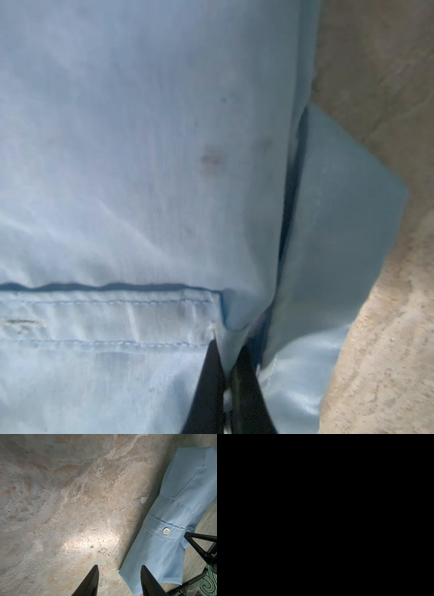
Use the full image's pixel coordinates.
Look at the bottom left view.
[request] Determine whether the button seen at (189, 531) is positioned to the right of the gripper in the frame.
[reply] yes
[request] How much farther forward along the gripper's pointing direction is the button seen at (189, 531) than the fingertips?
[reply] 0.146 m
